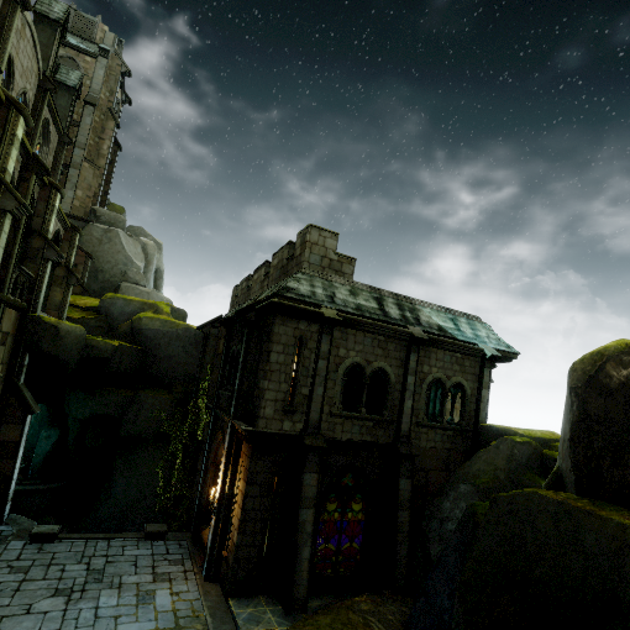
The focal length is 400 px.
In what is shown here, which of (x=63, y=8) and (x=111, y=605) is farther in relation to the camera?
(x=63, y=8)

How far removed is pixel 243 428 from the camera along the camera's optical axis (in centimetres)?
1248

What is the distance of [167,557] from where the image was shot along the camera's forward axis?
14.7 m

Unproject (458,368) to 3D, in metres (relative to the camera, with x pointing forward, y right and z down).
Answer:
(16.06, 6.04, 2.29)

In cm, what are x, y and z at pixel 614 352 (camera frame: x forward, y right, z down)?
(755, 599, 77)

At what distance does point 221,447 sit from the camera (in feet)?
55.4

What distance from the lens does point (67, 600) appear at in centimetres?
1136

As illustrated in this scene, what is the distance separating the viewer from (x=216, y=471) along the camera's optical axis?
16947 mm

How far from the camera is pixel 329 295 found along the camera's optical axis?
48.4ft

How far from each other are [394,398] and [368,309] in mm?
3536

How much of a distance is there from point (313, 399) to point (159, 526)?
9.49 m

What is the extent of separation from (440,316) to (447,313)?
2.26 ft

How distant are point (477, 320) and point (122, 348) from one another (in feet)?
62.3

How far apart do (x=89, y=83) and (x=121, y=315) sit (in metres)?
21.0

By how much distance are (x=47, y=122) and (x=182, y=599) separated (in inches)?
1137

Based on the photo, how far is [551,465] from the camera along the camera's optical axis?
1236 cm

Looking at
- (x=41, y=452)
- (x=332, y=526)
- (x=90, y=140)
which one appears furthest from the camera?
(x=90, y=140)

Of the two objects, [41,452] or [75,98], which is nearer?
[41,452]

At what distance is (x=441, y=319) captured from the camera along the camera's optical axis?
17.1 meters

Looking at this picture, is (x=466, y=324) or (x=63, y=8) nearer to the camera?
(x=466, y=324)

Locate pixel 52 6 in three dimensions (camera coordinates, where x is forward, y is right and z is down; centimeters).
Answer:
(2480, -1490, -1746)

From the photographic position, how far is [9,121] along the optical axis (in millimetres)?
12625

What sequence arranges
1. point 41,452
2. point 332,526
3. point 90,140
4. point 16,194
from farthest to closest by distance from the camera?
point 90,140 > point 41,452 > point 332,526 > point 16,194
